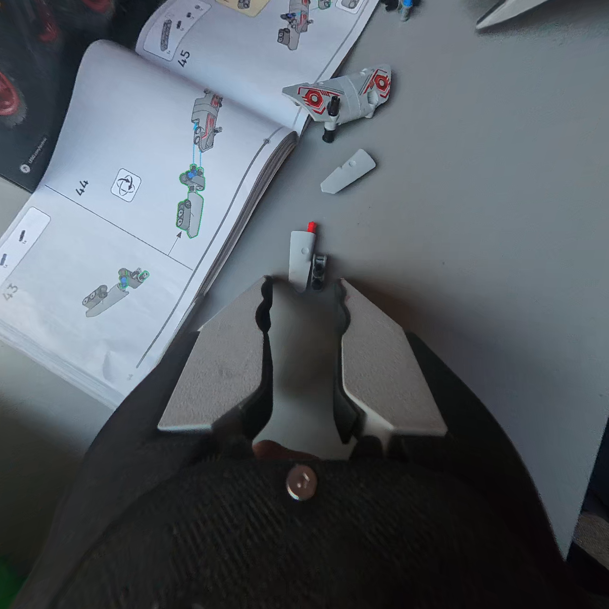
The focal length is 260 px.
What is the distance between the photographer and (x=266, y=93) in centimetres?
16.5

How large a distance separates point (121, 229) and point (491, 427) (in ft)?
0.633

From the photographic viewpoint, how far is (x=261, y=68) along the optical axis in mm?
167

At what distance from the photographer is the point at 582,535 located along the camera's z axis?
22.8 centimetres

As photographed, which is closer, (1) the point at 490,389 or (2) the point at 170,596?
(2) the point at 170,596

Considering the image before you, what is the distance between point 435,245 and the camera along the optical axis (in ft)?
0.523

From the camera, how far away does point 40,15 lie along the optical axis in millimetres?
130

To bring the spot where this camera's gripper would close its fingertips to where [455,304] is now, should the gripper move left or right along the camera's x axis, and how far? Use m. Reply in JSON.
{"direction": "right", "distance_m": 0.092}

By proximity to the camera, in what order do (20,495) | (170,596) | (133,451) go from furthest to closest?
(20,495) → (133,451) → (170,596)

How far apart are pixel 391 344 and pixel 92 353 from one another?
16.1 cm

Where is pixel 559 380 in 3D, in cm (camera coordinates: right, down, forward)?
(14.7, 4.4, 14.8)

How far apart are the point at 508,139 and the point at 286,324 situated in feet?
0.627

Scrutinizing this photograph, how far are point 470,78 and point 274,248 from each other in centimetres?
18.2

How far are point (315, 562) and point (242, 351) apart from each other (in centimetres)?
5.6

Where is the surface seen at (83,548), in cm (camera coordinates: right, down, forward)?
(-3.9, 4.3, 4.5)

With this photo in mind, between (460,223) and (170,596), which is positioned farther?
(460,223)

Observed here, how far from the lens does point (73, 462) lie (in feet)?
0.454

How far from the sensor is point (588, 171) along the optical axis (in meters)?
0.167

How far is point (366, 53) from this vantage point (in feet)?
0.589

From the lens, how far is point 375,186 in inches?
6.49

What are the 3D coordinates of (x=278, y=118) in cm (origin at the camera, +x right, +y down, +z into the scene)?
(-1.7, -12.1, 16.5)

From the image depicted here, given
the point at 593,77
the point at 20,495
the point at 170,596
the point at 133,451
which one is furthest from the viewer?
the point at 593,77

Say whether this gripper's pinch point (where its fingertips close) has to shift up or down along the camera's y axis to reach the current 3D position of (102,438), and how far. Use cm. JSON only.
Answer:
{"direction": "down", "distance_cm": 4.7}

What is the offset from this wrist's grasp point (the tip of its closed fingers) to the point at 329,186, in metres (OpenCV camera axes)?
(0.016, -0.058, 0.005)

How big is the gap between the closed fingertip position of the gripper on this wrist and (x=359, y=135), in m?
0.106

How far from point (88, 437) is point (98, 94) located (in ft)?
0.645
